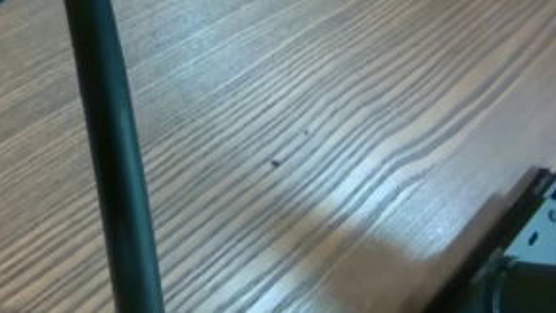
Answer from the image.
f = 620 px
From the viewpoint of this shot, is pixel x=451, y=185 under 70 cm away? yep
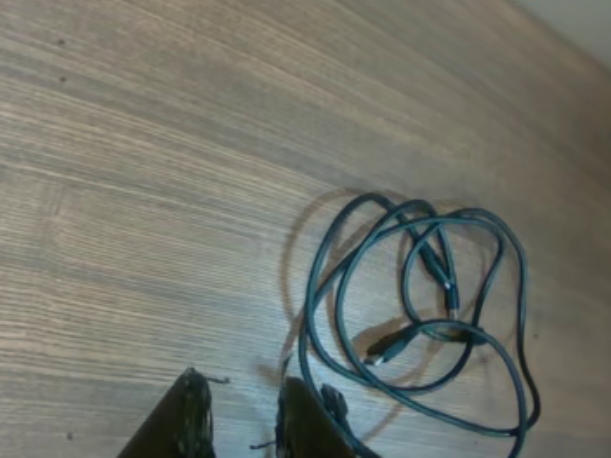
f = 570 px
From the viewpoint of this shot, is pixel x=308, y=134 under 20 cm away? nope
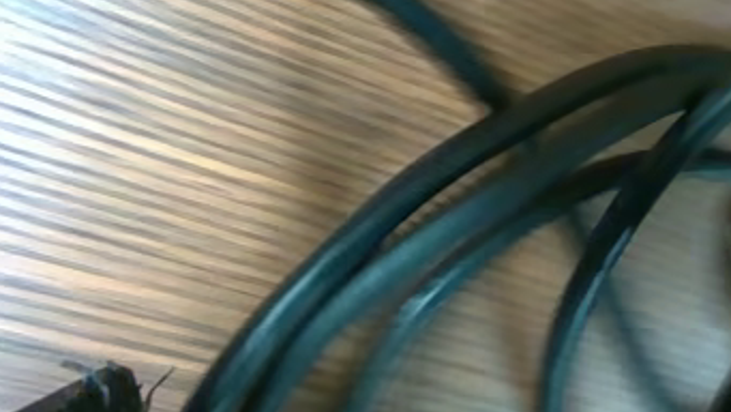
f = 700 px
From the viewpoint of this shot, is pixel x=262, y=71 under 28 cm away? yep
